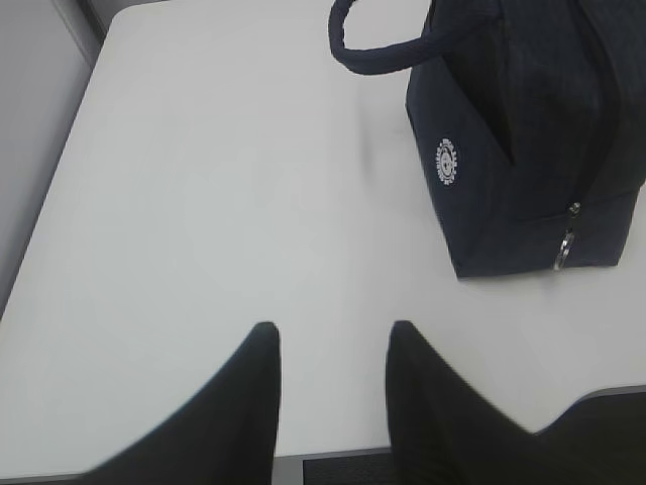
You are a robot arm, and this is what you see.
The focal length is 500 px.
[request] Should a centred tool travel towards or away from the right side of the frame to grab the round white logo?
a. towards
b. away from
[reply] a
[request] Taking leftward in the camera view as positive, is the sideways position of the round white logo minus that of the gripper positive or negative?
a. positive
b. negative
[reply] b
